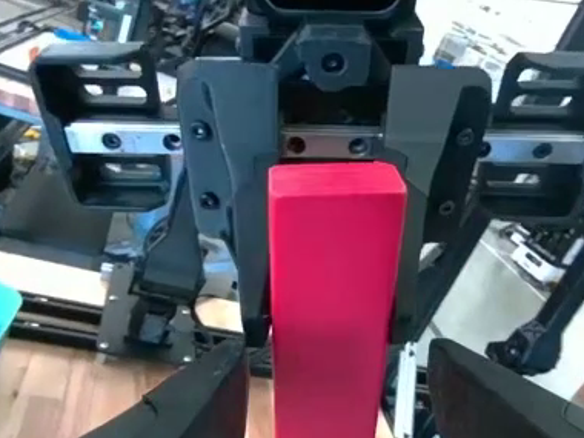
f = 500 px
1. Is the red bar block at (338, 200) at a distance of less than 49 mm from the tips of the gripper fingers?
Yes
